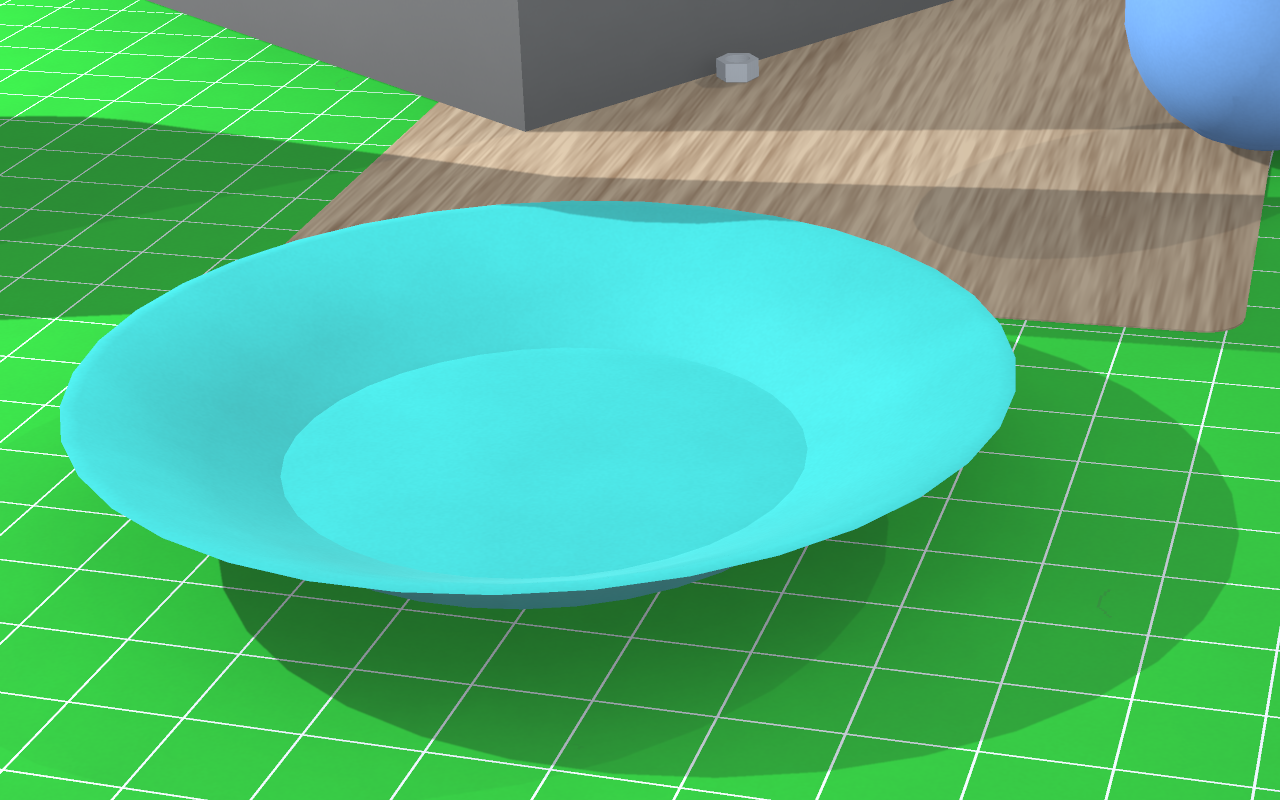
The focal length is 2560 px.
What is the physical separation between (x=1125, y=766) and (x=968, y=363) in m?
0.104

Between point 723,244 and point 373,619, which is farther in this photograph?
point 723,244

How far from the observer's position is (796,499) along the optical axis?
0.435 m

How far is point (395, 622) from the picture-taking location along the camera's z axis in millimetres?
414

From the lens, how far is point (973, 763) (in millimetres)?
370

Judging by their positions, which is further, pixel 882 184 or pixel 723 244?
pixel 882 184

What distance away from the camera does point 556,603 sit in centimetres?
41.2

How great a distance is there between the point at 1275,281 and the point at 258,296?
0.208 m

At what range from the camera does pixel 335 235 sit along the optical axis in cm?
51.5

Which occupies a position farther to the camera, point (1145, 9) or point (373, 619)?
point (1145, 9)

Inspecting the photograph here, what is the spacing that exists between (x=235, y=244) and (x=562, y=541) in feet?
0.570

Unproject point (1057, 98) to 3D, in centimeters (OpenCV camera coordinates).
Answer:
(10.5, -7.6, 64.4)

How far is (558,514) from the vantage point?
0.437 metres

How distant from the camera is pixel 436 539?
431 millimetres

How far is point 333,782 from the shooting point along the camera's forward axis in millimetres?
372

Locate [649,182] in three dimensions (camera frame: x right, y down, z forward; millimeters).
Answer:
(2, -51, 598)

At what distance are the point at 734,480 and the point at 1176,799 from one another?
11.3 centimetres
